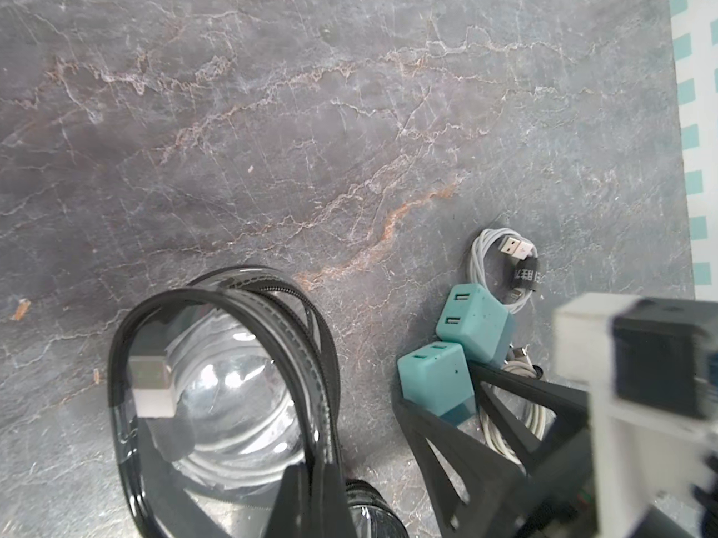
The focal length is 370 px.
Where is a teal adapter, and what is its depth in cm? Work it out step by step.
Location: (477, 322)
Endpoints: (443, 308), (511, 338)
Apparent size = √((511 − 443)² + (338 − 308)²) = 74 px
Real size ≈ 5.0 cm
Distance from the camera = focal length × real size ÷ apparent size = 370 × 5.0 ÷ 74 = 25.0 cm
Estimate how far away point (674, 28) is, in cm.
53.2
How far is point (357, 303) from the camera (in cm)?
23.4
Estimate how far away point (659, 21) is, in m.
0.483
